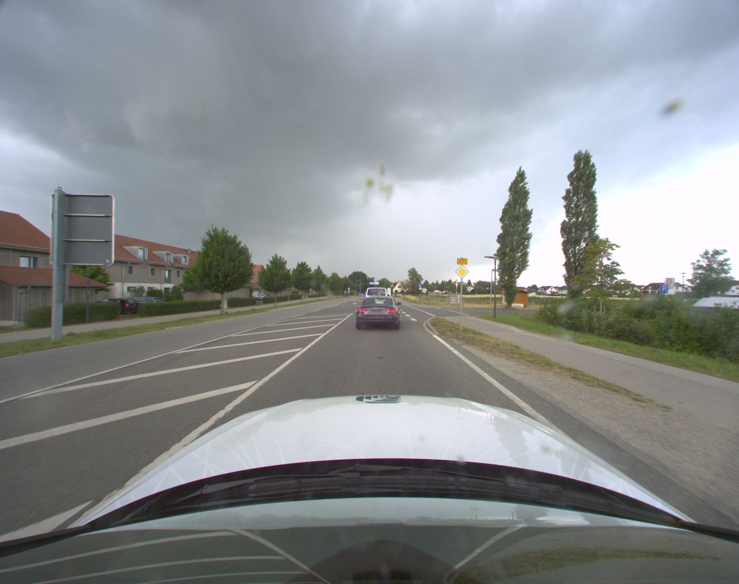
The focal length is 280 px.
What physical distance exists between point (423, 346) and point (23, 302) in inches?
941

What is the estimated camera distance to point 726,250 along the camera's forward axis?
29.3 m

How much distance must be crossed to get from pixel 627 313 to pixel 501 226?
60.6 ft

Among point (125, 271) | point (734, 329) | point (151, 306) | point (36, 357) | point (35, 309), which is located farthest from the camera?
point (125, 271)

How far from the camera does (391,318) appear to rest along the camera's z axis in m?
10.5

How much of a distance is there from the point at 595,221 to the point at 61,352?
3907 centimetres

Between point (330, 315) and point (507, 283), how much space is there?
2136 cm

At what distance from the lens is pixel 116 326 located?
17387 millimetres

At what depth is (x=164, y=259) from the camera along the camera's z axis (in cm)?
4610

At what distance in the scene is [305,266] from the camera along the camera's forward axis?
4753 centimetres

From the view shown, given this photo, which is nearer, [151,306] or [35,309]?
[35,309]

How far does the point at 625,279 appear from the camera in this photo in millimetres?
14810

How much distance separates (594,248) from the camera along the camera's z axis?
50.1ft

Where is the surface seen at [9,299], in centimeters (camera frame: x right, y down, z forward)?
(-2175, 56, 1648)

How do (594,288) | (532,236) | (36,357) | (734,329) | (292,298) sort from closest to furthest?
1. (36,357)
2. (734,329)
3. (594,288)
4. (532,236)
5. (292,298)

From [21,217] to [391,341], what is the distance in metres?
46.7

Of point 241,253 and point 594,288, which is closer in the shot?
point 594,288

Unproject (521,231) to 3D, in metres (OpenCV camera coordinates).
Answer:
(15.48, -6.13, 29.16)

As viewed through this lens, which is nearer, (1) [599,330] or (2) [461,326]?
(2) [461,326]

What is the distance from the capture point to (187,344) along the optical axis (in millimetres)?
8439

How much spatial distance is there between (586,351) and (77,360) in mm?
13222

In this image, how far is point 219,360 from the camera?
6419mm

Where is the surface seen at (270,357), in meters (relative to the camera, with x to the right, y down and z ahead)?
(-2.51, 1.59, 6.67)
